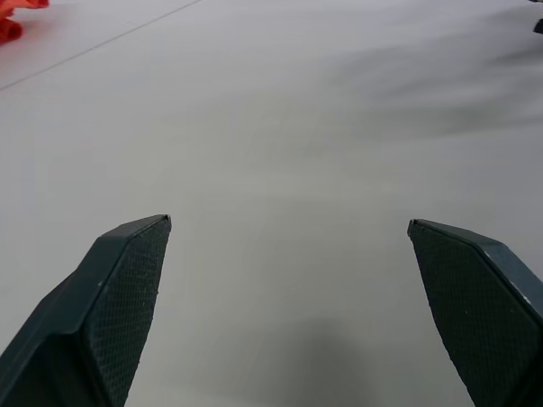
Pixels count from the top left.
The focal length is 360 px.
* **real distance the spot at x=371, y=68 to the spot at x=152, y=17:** 314 mm.
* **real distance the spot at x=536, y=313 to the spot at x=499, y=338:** 9 mm.
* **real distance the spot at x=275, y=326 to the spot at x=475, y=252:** 73 mm.
